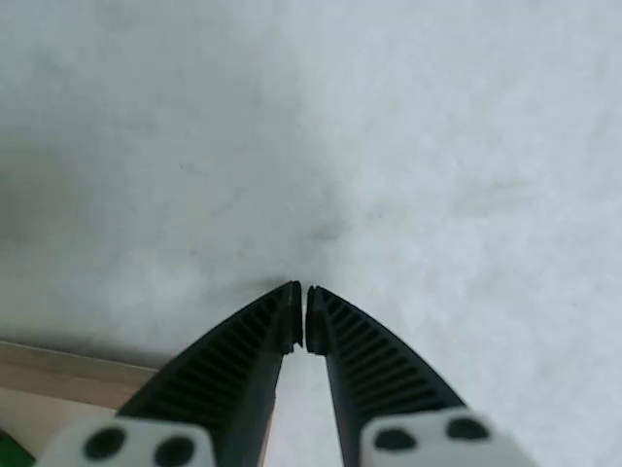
### How far is the tray near (x=68, y=374) from me, looking through this camera? [millimeters]
138 millimeters

### Given the spot at (x=550, y=99) and the spot at (x=482, y=406), return the one farther from the camera.
The spot at (x=482, y=406)

### What's the range from the camera to the spot at (x=471, y=213)? [millimeters]
125 millimeters

### In this picture, how far from the camera is the spot at (x=583, y=325)? [millimeters]
133 millimeters

### depth of the spot at (x=519, y=205)
[millimeters]
123 millimeters

